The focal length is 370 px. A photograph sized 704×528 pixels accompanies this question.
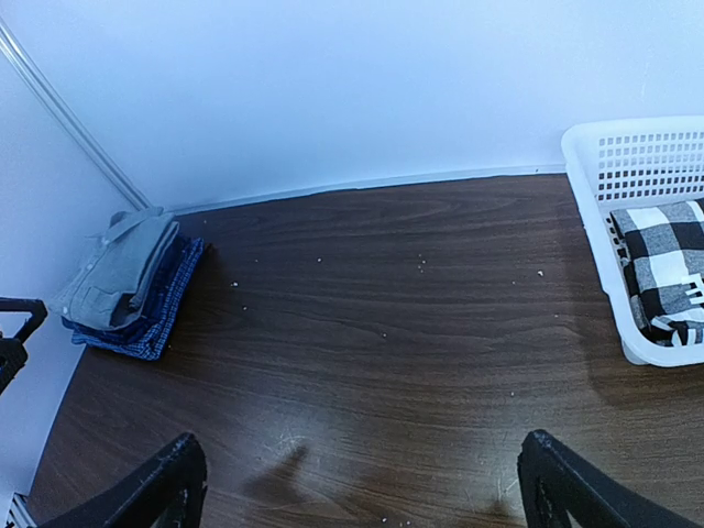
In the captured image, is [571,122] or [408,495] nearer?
[408,495]

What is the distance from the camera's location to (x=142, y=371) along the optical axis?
0.494 meters

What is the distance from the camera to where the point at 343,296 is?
0.446 metres

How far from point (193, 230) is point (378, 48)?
484mm

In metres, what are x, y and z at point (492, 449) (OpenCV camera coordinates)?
(0.117, 0.163, 0.282)

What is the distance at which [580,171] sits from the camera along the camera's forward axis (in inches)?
11.67

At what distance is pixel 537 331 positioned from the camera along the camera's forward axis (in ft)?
1.086

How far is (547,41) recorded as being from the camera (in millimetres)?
339

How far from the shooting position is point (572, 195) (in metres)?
0.410

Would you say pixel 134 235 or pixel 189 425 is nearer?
pixel 189 425

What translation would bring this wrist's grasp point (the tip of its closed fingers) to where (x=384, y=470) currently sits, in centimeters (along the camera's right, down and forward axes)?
(2.3, 13.6, 21.3)

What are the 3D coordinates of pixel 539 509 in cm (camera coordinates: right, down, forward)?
(4.9, 6.6, 7.6)

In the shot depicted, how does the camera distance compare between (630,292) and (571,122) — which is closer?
(630,292)

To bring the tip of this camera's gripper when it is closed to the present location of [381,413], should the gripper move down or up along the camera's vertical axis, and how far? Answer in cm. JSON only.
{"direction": "down", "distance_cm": 9.2}

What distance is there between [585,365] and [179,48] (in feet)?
2.138

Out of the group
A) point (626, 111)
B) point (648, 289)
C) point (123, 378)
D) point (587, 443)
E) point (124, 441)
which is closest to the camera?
point (587, 443)

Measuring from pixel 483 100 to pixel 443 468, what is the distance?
421 millimetres

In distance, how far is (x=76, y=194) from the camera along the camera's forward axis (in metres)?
0.644

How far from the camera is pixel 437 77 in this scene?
0.421 metres

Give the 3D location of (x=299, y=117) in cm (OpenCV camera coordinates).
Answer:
(-8.6, -21.5, 52.2)

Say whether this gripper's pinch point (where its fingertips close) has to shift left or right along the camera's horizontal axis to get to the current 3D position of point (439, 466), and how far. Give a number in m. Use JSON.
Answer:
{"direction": "right", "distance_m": 0.071}

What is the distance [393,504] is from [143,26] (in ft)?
2.258

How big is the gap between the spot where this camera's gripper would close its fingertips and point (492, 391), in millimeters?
263

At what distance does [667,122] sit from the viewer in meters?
0.289

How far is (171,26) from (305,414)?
549 millimetres

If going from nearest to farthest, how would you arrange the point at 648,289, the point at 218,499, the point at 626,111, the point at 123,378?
the point at 648,289, the point at 218,499, the point at 626,111, the point at 123,378

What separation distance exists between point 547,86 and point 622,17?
0.134m
